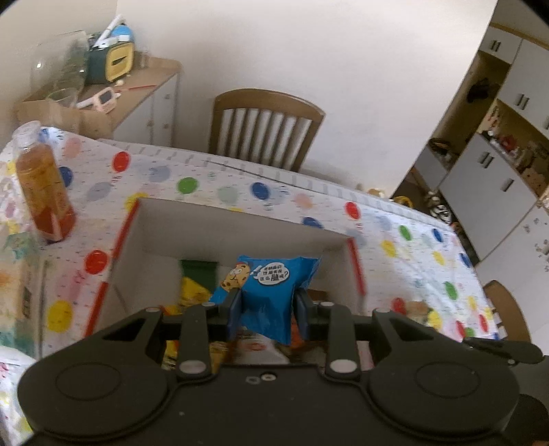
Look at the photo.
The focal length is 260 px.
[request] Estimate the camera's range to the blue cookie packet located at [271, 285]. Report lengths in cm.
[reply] 14.5 centimeters
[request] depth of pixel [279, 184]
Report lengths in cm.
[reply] 52.6 centimeters
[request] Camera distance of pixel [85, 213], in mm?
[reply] 344 millimeters
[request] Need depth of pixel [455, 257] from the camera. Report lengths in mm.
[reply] 565 millimeters
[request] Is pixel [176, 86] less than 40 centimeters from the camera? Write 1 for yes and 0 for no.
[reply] 0
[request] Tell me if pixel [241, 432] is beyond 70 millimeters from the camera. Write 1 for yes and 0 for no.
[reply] 0
